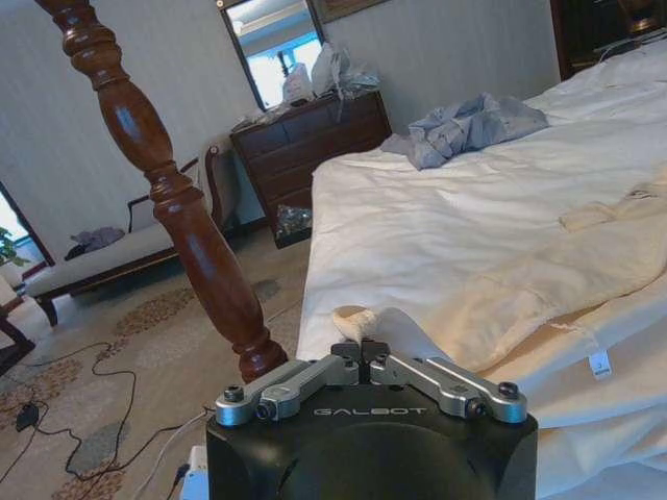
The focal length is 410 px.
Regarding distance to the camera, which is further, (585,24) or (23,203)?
(23,203)

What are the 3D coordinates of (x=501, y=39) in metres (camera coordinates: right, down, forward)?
(1.369, -1.786, 3.370)

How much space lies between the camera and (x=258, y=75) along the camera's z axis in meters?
3.337

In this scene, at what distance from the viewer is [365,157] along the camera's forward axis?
161.6 cm

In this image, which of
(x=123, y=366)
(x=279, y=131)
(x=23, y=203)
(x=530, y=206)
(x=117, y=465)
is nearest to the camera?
(x=530, y=206)

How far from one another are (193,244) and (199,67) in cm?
315.0

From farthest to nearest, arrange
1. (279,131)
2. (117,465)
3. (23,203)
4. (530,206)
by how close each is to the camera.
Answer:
(23,203) > (279,131) > (117,465) > (530,206)

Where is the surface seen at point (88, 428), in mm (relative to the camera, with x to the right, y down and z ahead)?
(-1057, 741, 1736)

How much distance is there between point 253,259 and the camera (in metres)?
3.041

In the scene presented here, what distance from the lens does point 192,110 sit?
3.434 metres

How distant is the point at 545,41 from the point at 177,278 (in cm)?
358.9

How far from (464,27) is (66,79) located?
10.717 ft

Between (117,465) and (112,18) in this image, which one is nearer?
(117,465)

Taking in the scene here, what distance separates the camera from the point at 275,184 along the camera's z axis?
10.545 ft

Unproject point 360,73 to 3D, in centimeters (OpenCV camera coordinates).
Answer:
(17.5, -132.2, 298.0)

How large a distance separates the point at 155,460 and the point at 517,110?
1649 mm

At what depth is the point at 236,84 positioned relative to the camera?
3382 millimetres

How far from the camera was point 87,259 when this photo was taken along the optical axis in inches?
124.90

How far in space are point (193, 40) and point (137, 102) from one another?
3127mm

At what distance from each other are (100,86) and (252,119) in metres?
2.737

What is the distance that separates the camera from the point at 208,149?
284.7 centimetres

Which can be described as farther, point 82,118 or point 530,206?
point 82,118

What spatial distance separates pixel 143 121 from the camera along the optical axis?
2.064 feet
